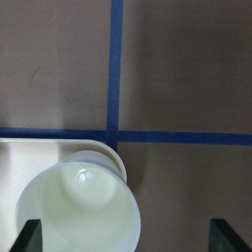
The picture puts pixel (133,57) at a depth of 23.6 cm.
The Euclidean distance from the pale green cup at (79,215) to pixel (220,113) measures 15.4 cm.
The z-distance from the camera to the pale green cup at (79,215) is 24.6 cm.
